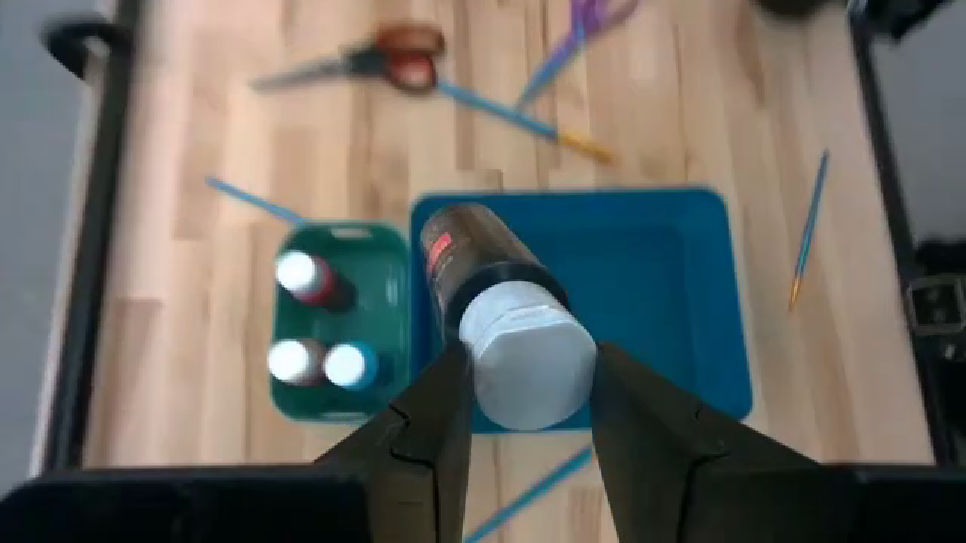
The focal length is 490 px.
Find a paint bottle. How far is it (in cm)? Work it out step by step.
Location: (307, 276)
Edges: (300, 299), (329, 266)
Apparent size = sqrt((329 - 300)**2 + (299 - 266)**2) = 44 px
True size ~ 3.1 cm
Distance = focal length * true size / apparent size = 490 * 3.1 / 44 = 34.5 cm
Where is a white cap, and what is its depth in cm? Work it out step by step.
Location: (532, 346)
Edges: (511, 281), (550, 424)
Apparent size = sqrt((550 - 511)**2 + (424 - 281)**2) = 148 px
True size ~ 3.2 cm
Distance = focal length * true size / apparent size = 490 * 3.2 / 148 = 10.6 cm
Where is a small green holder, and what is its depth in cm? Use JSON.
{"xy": [364, 249], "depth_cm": 43.4}
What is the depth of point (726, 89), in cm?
48.6
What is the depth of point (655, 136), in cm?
47.5
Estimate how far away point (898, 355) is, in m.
0.433
